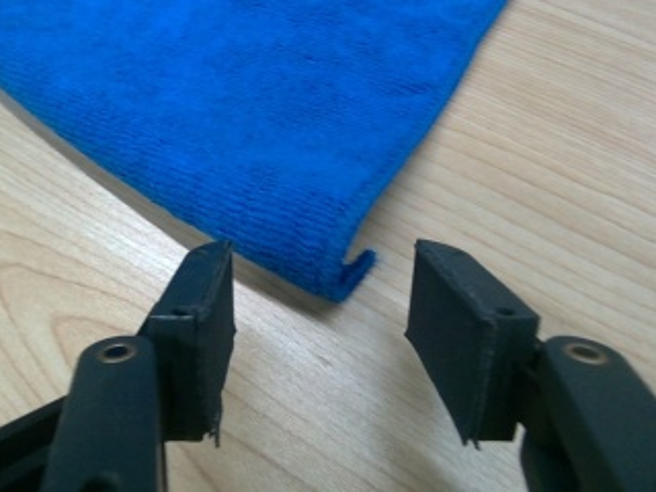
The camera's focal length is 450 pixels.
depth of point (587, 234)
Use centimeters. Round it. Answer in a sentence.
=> In camera coordinates, point (587, 234) has a depth of 14 cm.
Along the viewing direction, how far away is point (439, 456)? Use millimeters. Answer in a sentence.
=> The camera sees point (439, 456) at a depth of 108 mm.
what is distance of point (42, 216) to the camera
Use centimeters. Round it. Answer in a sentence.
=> From the lens, point (42, 216) is about 13 cm away.
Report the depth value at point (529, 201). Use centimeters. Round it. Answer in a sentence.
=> The range from the camera to point (529, 201) is 14 cm.
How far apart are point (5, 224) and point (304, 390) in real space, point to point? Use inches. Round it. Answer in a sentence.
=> The vector from point (5, 224) to point (304, 390) has a length of 4 in.
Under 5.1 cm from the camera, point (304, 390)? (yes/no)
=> No.
